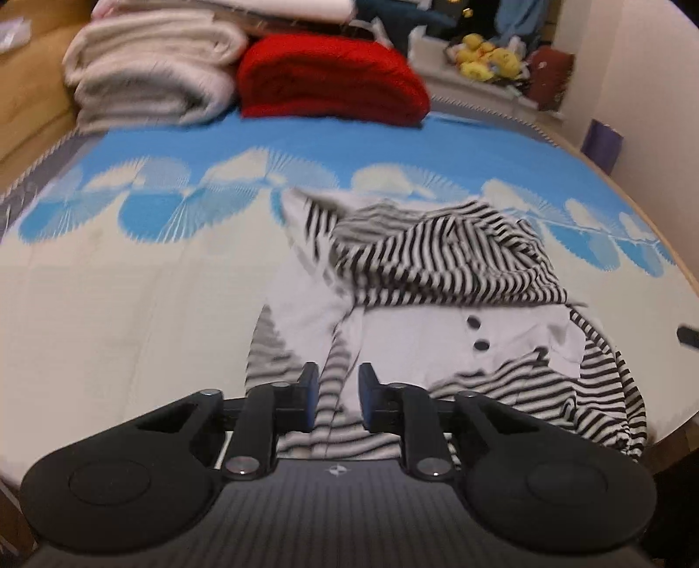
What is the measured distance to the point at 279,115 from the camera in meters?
0.83

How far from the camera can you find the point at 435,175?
0.69 m

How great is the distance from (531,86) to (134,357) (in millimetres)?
1928

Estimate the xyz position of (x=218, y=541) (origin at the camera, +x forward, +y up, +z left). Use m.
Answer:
(0.038, -0.040, 0.020)

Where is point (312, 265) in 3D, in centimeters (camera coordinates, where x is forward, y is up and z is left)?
(42.0, 3.5, 3.8)

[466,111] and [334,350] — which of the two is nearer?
[334,350]

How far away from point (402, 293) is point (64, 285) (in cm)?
49.1

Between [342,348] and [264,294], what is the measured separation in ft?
0.39

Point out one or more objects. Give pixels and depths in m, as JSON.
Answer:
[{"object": "folded red blanket", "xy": [331, 78], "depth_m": 0.753}, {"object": "bed sheet", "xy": [130, 306], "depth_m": 0.353}, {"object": "small black-and-white striped garment", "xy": [437, 253], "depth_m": 0.431}]

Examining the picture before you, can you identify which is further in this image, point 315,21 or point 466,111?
point 466,111

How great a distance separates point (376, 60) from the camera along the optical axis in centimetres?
71.8

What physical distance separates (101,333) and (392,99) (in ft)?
2.98

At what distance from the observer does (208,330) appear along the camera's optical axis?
1.132 ft

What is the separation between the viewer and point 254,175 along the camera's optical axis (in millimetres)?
589

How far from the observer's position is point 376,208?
0.49m

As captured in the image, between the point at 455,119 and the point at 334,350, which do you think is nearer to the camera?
the point at 334,350

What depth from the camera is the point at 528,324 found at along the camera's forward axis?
0.39 meters

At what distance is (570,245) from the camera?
0.58m
